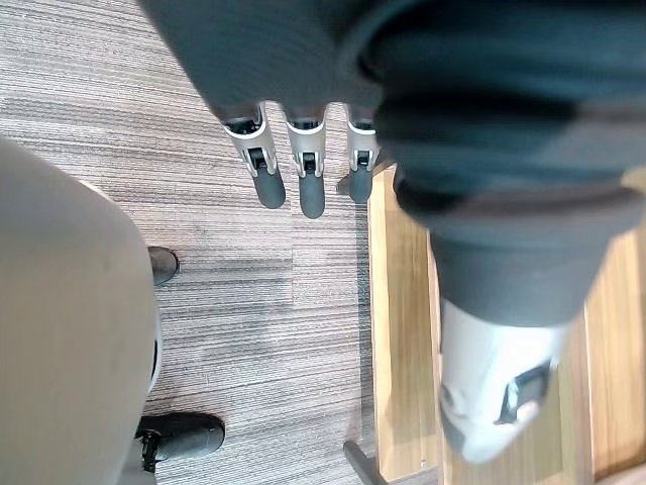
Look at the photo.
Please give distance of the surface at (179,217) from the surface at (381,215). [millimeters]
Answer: ~346 mm
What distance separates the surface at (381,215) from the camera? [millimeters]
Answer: ~537 mm
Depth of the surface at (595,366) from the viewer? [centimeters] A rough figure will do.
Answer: ~22 cm
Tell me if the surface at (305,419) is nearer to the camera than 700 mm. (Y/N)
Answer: Y
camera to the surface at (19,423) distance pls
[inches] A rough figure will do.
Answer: ~4 in
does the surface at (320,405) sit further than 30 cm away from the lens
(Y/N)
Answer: Y
